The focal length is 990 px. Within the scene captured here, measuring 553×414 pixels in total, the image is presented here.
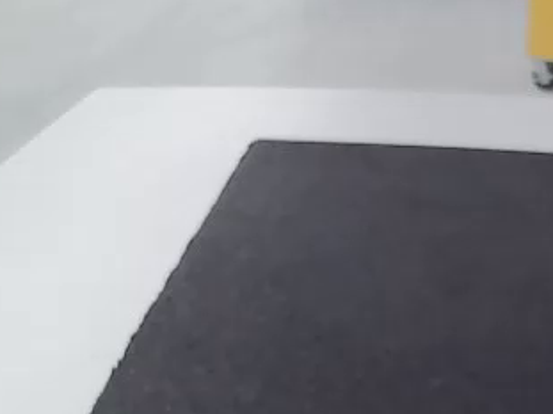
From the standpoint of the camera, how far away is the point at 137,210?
2.597ft

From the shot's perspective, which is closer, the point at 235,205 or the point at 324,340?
the point at 324,340

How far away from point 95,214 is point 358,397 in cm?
35.4

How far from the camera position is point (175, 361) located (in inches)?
21.63

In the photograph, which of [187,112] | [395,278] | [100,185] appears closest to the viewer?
[395,278]

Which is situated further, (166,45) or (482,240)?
(166,45)

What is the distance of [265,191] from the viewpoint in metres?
0.803

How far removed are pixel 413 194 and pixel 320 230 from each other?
0.103 meters

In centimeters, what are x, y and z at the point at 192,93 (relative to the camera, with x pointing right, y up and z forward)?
(-10.0, 13.4, 113.7)

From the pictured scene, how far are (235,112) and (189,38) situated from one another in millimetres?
4330

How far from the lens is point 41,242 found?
74.0 cm

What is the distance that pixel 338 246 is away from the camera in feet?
2.284

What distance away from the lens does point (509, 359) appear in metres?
0.535

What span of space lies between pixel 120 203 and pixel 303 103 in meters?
0.332

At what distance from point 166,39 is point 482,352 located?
490.8 centimetres

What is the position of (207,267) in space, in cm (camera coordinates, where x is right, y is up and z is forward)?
(-4.8, -4.1, 67.0)

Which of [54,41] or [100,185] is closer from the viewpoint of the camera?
[100,185]

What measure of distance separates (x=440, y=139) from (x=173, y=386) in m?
0.498

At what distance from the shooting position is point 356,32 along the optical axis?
5.208 meters

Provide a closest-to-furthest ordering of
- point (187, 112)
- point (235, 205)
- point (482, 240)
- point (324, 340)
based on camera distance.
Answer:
point (324, 340)
point (482, 240)
point (235, 205)
point (187, 112)

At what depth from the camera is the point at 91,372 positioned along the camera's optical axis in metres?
0.554

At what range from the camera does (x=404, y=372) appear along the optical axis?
529 millimetres

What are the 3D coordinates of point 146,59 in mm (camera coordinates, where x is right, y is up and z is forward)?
(-673, 755, 4872)
